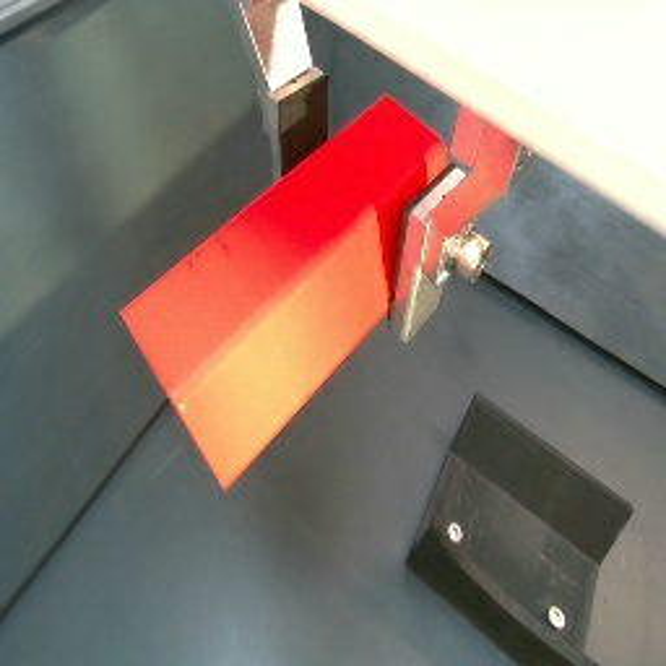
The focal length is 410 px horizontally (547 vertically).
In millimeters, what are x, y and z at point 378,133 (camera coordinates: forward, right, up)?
(145, 19, 54)

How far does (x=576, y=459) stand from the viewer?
333mm

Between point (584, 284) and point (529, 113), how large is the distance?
371mm

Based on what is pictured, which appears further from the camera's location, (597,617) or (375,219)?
(597,617)

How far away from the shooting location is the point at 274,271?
0.118m

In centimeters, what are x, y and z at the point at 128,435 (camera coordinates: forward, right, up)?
(31.3, -15.2, -5.8)

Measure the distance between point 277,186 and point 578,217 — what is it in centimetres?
34.3

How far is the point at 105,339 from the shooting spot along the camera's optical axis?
30.1cm

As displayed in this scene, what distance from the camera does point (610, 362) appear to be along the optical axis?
37.5cm

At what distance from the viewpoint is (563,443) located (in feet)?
1.113

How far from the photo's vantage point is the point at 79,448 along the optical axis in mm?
291

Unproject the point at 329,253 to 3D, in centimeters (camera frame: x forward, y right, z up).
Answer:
(12.2, 0.1, 1.8)

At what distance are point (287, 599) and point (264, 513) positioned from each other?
48mm

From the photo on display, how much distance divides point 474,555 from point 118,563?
0.834 feet

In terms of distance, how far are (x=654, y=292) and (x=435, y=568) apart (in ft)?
0.899

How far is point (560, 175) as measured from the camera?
0.372m

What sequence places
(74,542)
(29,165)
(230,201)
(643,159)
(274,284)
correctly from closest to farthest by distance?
1. (643,159)
2. (274,284)
3. (29,165)
4. (74,542)
5. (230,201)

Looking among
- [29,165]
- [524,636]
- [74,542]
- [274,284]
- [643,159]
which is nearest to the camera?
[643,159]

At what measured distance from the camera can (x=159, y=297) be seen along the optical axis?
0.384ft

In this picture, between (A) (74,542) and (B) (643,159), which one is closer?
(B) (643,159)

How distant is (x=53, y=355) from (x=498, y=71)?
1.009ft

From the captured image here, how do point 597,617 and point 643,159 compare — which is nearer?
point 643,159

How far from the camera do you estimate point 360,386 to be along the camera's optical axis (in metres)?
0.354
